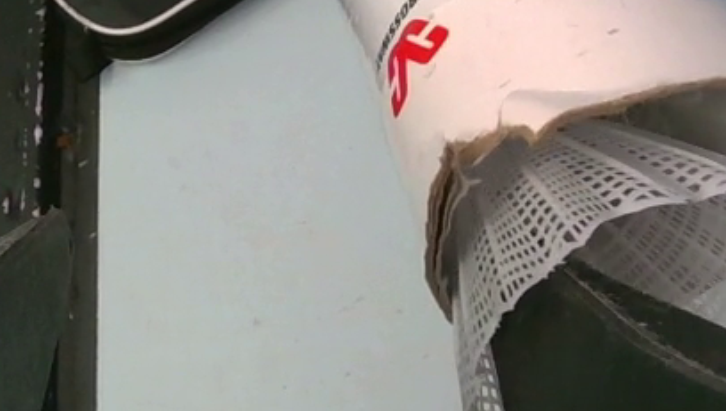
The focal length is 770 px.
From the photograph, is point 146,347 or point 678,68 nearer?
point 678,68

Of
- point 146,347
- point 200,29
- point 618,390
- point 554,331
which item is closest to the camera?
point 618,390

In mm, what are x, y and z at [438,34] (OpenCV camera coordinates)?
(13, -30, 133)

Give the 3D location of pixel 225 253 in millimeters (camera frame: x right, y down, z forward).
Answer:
(-77, 26, 423)

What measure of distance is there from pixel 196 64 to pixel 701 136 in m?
0.36

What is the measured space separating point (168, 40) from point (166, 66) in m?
0.02

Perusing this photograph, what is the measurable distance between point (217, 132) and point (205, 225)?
0.06 meters

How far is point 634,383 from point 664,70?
4.5 cm

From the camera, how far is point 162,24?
0.42 m

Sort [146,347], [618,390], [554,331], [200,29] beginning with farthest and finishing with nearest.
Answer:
[200,29] → [146,347] → [554,331] → [618,390]

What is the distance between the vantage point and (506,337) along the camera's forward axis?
0.13m

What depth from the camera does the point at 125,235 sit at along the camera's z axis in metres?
0.42

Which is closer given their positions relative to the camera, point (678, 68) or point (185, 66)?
point (678, 68)

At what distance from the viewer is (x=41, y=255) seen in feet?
0.42

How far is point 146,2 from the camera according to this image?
42.7 centimetres

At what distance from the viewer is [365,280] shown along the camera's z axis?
1.387 feet

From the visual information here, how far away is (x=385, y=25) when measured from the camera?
14.9cm

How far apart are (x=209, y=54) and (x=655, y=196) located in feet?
1.23

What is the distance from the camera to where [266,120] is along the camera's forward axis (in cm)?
44.5

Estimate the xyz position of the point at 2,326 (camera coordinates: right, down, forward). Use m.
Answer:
(-0.053, 0.018, 0.110)

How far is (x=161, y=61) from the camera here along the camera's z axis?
45.2 centimetres

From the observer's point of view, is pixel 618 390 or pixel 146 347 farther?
pixel 146 347

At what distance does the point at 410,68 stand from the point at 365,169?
302 mm
